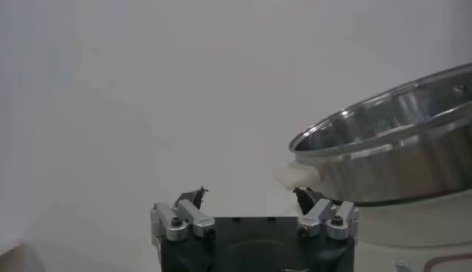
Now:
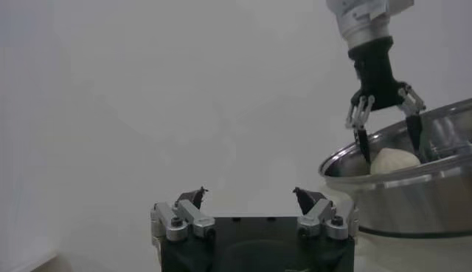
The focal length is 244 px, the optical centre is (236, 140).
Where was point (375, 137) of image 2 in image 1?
[345, 113]
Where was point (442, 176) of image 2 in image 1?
[402, 145]
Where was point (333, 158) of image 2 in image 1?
[304, 134]
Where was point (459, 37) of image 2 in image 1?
[424, 17]
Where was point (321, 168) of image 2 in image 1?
[292, 144]
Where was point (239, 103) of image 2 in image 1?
[211, 81]
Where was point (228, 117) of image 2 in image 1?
[201, 95]
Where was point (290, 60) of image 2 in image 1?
[263, 37]
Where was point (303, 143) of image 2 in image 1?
[277, 121]
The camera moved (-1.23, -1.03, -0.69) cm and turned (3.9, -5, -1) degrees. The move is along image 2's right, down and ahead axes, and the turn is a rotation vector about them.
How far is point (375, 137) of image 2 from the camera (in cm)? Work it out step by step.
In image 1: (345, 113)
Lens distortion: small
Without the rotation = (345, 113) rotated by (-3.9, 5, 1) degrees = (371, 131)
Disparity in y = 131 - 137 = -6 px, too small to triangulate
Depth by eye ≈ 47.5 cm
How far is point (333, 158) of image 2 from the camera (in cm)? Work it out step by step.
In image 1: (304, 134)
Lens distortion: small
Without the rotation = (304, 134) rotated by (-3.9, 5, 1) degrees = (328, 152)
Disparity in y = 152 - 158 = -6 px, too small to triangulate
Depth by eye ≈ 43.9 cm
